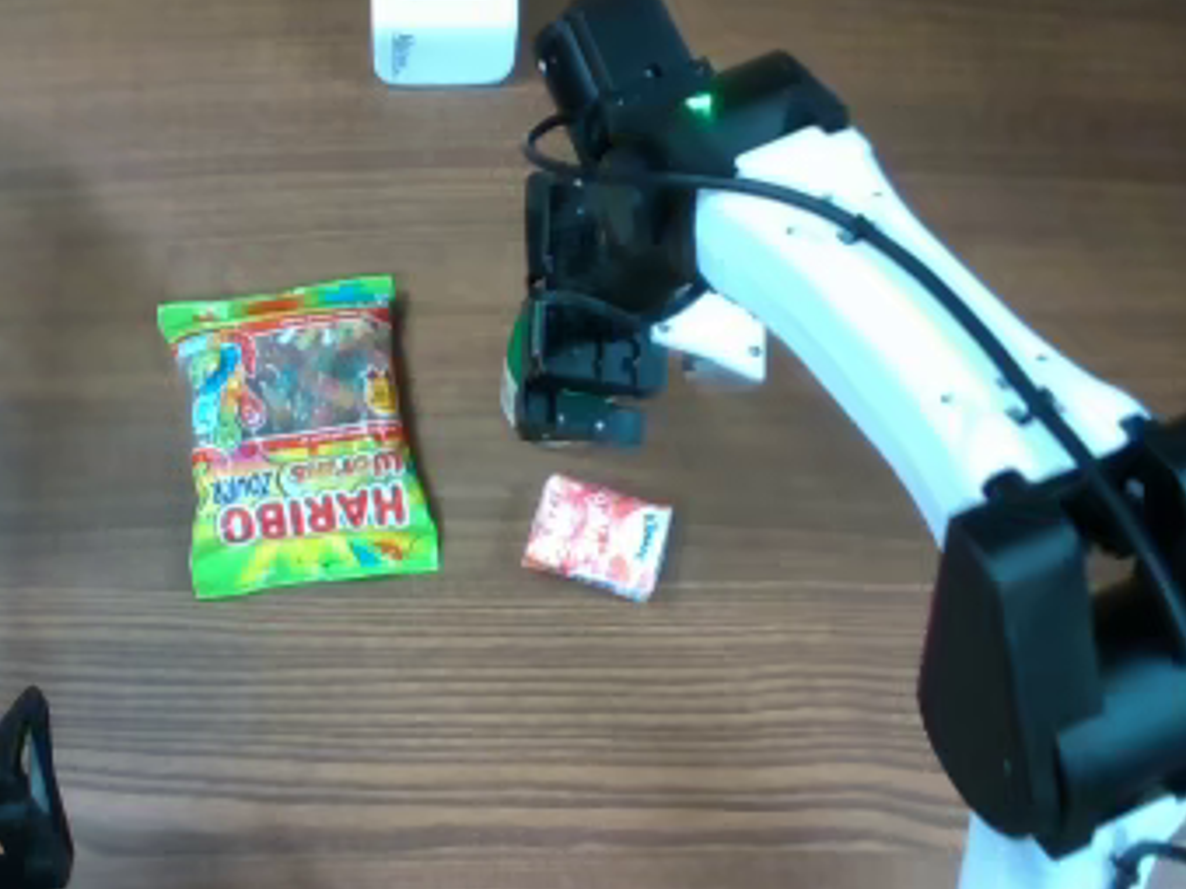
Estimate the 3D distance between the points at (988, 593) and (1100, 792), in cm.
8.7
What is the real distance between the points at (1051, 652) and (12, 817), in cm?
39.8
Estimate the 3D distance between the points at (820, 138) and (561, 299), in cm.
20.1
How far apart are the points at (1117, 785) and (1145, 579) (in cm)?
6.9
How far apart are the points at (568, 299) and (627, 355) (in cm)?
4.2
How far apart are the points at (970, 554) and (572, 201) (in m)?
0.374
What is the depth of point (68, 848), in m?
0.669
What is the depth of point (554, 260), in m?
0.778
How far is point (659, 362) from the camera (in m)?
0.779
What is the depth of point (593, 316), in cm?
75.7
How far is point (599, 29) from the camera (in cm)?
67.5
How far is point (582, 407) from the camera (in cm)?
78.4
